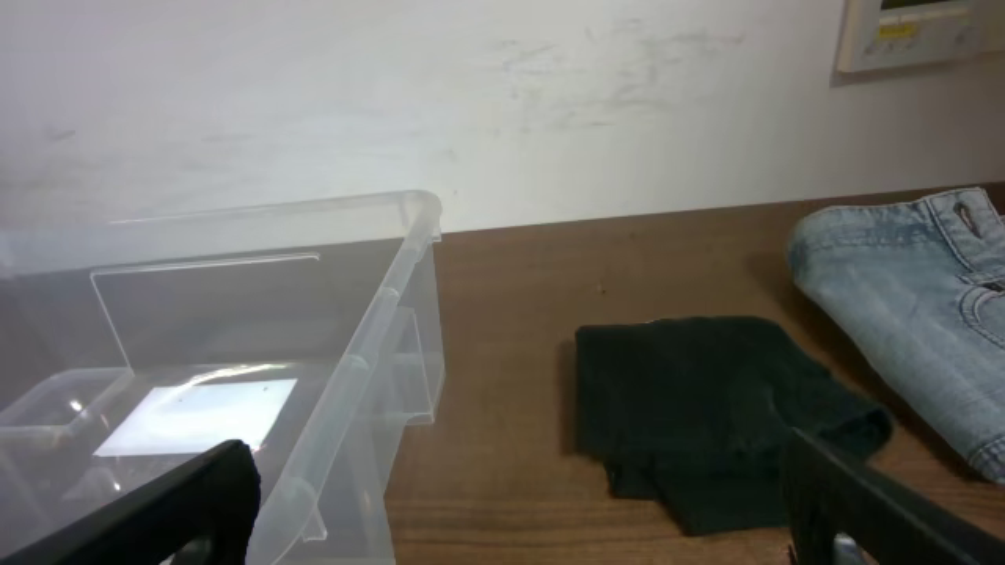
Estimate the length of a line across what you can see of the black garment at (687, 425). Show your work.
Actual size ≈ 17.7 cm
Opposite edges: (573, 431), (891, 417)
Size in pixels = √((891 - 573)² + (431 - 417)²) = 318 px
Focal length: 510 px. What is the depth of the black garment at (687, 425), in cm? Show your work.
Depth = focal length × actual size / size in pixels = 510 × 17.7 / 318 = 28.4 cm
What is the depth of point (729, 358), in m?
0.322
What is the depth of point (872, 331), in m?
0.326
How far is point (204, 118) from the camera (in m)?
0.582
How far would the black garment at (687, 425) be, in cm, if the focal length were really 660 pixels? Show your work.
Depth = focal length × actual size / size in pixels = 660 × 17.7 / 318 = 36.7 cm
